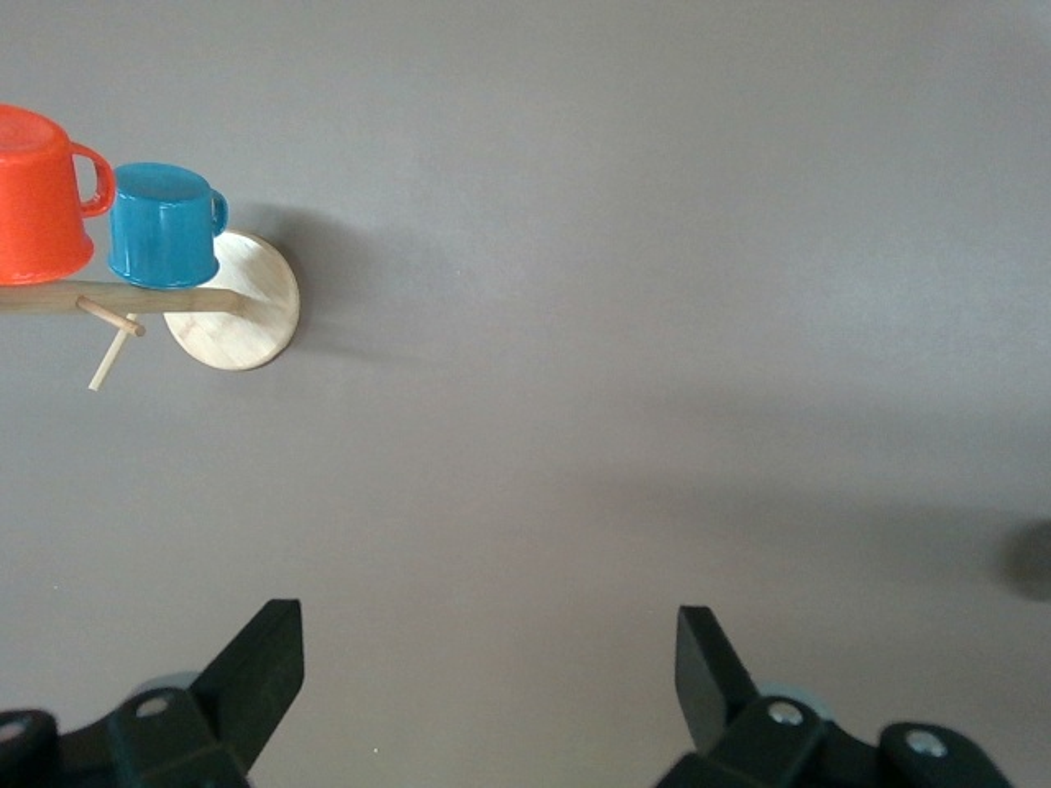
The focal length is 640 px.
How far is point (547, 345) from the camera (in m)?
0.596
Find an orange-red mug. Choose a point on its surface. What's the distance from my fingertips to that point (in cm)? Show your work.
Where the fingertips would meet: at (490, 641), depth ≈ 16.4 cm
Orange-red mug: at (38, 192), depth ≈ 32.0 cm
Ahead = object depth − fingertip depth = 32.0 − 16.4 = 15.6 cm
Right of the fingertips ≈ -23.9 cm
Down from the fingertips ≈ -16.8 cm
Total distance = √(ahead² + right² + down²) = √(15.6² + (-23.9)² + (-16.8)²) = 33.1 cm
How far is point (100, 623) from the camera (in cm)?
66.3
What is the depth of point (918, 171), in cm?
55.6
